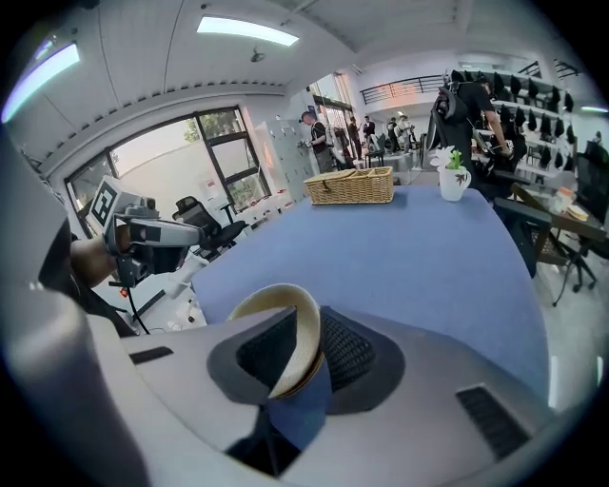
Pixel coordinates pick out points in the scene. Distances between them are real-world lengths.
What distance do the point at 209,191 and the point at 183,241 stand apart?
242.3 centimetres

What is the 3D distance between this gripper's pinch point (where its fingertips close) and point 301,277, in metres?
0.157

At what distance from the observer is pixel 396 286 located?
18.5cm

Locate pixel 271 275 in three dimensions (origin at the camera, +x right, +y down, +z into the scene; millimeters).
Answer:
(-75, 77, 290)

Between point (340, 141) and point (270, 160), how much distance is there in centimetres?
213.9

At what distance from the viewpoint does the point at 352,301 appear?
0.191 metres

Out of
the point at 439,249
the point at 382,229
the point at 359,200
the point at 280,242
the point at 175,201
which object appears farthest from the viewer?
the point at 175,201

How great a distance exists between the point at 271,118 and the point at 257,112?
362mm

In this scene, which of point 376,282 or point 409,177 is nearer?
point 376,282

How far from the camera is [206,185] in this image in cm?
192.8

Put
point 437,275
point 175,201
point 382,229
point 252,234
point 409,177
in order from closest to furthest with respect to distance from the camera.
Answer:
point 437,275, point 382,229, point 252,234, point 175,201, point 409,177

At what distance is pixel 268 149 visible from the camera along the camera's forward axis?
2.588 m

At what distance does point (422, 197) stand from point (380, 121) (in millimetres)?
5943

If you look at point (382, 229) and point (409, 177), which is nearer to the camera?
point (382, 229)

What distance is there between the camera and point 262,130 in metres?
2.387

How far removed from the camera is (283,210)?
121.85 inches

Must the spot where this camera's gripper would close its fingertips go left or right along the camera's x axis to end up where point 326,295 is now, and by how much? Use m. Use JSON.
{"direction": "right", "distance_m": 0.038}

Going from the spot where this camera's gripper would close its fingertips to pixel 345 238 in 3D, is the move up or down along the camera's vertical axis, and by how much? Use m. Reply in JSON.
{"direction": "up", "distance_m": 0.054}

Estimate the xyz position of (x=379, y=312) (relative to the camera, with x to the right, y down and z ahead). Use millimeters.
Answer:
(94, 97, 164)

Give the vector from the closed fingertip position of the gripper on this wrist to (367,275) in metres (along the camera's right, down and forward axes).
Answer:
(0.106, 0.007, 0.114)

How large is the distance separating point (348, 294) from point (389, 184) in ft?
1.197

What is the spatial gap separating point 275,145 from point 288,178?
0.728 metres

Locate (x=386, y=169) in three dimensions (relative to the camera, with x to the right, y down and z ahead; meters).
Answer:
(0.281, -0.244, 0.439)

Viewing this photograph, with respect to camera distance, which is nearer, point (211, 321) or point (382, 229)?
point (211, 321)

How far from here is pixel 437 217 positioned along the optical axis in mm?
279

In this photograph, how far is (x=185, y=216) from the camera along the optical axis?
1.544m

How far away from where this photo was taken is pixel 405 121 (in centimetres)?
344.2
